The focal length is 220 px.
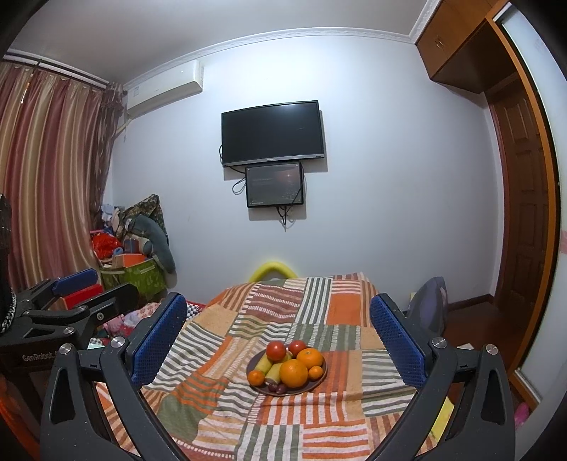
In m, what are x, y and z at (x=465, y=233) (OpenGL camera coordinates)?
(1.583, 0.019, -1.333)

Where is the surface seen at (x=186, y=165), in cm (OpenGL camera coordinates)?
(-74.5, 57.6, -163.7)

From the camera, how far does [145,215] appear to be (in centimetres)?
161.3

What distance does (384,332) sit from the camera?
0.341ft

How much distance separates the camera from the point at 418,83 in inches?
48.11

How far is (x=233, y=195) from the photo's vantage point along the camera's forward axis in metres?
1.61

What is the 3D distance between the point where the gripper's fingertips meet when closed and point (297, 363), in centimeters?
37.9

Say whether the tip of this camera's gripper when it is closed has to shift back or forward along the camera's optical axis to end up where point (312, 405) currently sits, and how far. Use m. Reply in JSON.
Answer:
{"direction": "forward", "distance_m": 0.210}

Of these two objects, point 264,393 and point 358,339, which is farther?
point 358,339

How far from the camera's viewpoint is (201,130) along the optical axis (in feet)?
5.18

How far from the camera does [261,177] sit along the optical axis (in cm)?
146.9

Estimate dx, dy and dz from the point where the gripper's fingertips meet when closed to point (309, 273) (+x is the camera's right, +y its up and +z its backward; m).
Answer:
(0.242, -0.245, -1.464)

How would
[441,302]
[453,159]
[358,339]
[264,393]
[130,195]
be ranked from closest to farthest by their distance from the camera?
[264,393]
[358,339]
[441,302]
[453,159]
[130,195]

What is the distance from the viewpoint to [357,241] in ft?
4.93

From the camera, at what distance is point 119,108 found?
1.61 meters

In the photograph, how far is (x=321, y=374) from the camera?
412 millimetres

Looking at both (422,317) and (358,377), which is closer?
(358,377)

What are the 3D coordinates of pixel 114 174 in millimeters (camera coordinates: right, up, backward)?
(-1722, 647, -1786)

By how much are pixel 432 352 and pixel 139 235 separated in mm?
1924

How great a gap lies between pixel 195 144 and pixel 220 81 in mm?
614

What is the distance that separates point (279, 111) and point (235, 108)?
380 millimetres

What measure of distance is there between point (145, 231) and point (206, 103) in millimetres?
1183

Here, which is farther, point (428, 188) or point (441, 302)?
point (428, 188)

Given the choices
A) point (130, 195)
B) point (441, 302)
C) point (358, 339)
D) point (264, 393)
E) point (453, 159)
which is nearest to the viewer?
point (264, 393)

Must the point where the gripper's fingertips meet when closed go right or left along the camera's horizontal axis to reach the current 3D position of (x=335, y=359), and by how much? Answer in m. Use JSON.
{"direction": "right", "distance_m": 0.151}

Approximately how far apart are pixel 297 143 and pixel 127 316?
5.062 feet

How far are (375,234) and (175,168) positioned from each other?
168.0cm
